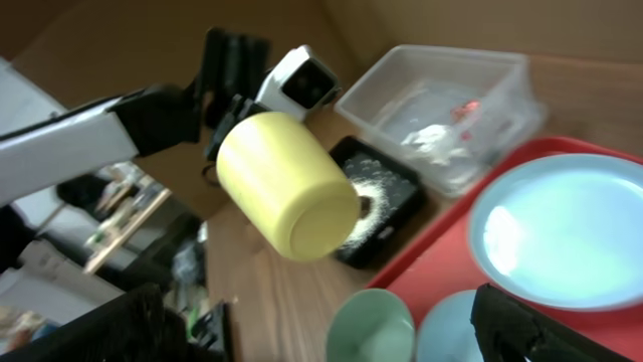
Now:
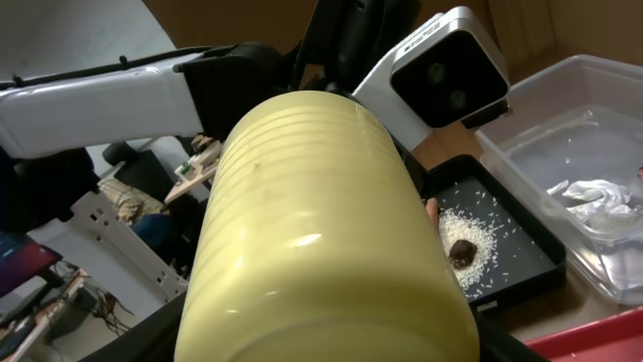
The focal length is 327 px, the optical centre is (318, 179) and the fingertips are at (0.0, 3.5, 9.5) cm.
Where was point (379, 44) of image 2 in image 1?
[254, 71]
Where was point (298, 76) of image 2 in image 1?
[200, 100]
